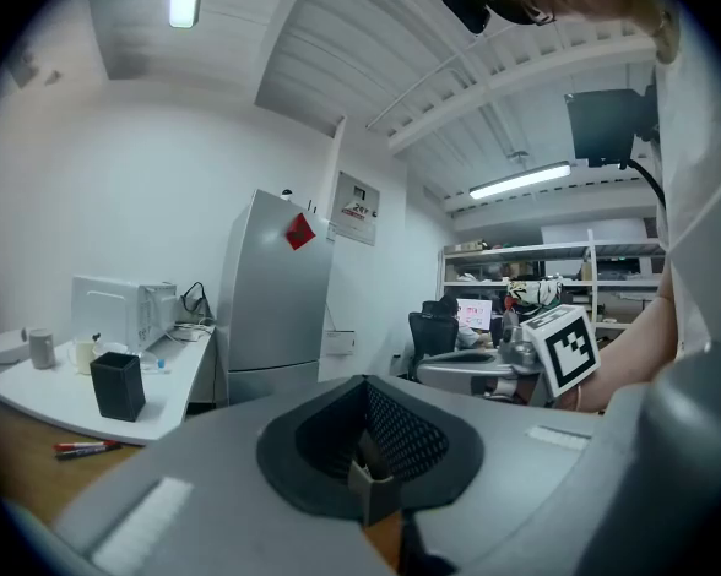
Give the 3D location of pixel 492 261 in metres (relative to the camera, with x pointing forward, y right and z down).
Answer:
(2.540, 2.087, -0.421)

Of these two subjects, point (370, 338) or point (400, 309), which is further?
point (400, 309)

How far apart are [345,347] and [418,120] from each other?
2334mm

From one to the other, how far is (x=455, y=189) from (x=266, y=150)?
2.69 metres

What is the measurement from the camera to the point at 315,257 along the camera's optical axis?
1006 millimetres

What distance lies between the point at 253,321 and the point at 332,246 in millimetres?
604

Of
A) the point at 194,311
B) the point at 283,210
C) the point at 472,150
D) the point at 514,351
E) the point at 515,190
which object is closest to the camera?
the point at 514,351

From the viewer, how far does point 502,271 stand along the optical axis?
2156 mm

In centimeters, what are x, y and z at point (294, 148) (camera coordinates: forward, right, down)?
(145.6, -62.5, -131.1)

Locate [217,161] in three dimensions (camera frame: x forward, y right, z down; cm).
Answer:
(109.3, -114.4, -100.9)

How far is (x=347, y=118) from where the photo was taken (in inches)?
59.94

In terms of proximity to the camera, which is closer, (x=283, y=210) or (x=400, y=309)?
(x=283, y=210)

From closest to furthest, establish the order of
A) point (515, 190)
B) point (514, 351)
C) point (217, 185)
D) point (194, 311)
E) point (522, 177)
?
1. point (514, 351)
2. point (194, 311)
3. point (217, 185)
4. point (522, 177)
5. point (515, 190)

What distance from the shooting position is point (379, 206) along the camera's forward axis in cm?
175.5

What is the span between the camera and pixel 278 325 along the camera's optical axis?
865 millimetres

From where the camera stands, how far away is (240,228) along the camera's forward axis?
79.4cm

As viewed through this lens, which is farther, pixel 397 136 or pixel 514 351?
pixel 397 136

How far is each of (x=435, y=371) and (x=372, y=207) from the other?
1751 mm

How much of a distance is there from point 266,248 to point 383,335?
1388 millimetres

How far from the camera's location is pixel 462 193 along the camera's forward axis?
2622mm

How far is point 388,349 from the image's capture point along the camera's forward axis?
187.0 cm

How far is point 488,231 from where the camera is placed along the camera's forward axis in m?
2.90

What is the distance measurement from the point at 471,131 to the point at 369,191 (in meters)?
1.36
